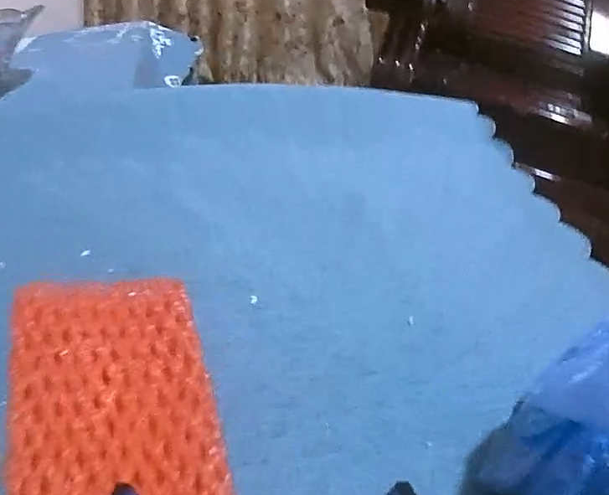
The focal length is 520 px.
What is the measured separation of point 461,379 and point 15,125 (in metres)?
0.390

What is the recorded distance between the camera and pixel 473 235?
0.271 metres

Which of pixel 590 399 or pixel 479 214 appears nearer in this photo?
pixel 590 399

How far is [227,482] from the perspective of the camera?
0.131 m

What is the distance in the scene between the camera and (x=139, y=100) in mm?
386

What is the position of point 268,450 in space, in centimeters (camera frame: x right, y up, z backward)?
(-1.1, -6.2, -14.9)

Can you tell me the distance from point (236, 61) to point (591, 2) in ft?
4.832

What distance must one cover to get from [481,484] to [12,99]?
1.815ft

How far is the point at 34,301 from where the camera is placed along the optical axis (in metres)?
0.168

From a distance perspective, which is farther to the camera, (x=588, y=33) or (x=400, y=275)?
(x=588, y=33)

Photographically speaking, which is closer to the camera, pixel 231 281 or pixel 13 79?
pixel 231 281

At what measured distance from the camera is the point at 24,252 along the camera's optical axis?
0.232 metres

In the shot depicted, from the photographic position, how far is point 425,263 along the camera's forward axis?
0.242m

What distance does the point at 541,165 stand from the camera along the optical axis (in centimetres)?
117.1

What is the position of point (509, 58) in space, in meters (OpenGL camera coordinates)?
(0.682, 0.667, -1.563)

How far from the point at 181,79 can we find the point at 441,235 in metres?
0.731

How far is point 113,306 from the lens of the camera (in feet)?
0.570

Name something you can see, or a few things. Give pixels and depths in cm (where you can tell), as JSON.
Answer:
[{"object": "blue tablecloth", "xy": [262, 198], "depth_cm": 28.1}, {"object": "dark wooden armchair", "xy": [530, 30], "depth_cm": 151.3}, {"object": "orange foam net", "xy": [120, 440]}]
